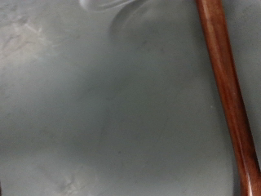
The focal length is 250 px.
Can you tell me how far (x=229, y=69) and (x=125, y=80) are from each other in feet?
0.151

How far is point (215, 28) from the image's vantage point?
110mm

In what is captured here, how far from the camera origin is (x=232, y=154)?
119mm

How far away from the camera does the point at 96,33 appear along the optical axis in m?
0.111

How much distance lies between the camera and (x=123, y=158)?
11.3cm

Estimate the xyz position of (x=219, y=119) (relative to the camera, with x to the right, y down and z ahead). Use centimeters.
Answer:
(4.0, 1.0, 11.8)

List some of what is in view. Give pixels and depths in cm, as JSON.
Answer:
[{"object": "grey crate floor", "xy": [106, 106], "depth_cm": 11.1}, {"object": "reddish-brown handle", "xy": [228, 98], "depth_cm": 11.0}]

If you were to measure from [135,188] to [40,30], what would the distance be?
8.1 centimetres

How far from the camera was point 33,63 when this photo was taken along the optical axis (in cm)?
10.7

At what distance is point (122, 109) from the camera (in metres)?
0.112

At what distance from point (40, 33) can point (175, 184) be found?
90 millimetres

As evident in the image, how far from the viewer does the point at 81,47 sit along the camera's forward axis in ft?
0.361

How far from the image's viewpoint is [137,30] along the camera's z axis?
11.3 cm

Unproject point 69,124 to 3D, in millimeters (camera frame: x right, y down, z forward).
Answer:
(-28, 12, 109)

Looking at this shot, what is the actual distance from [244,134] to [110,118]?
59mm
